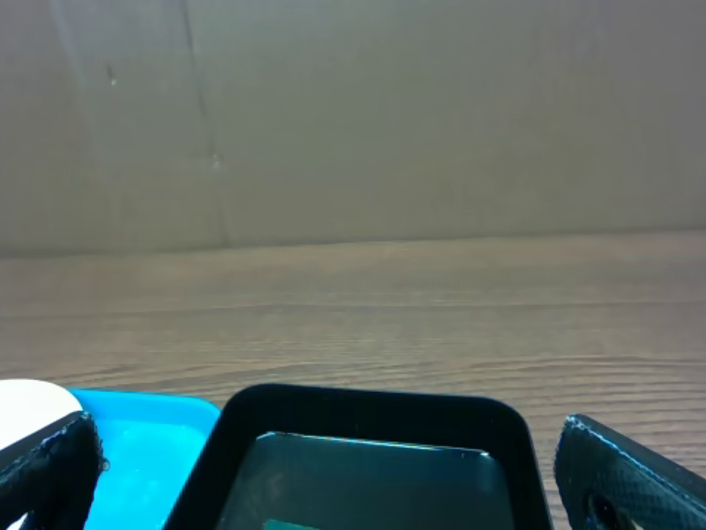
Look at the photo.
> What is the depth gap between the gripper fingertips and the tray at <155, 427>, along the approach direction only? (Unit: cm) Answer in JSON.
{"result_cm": 19.7}
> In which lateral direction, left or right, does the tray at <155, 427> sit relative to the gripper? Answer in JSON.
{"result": "left"}
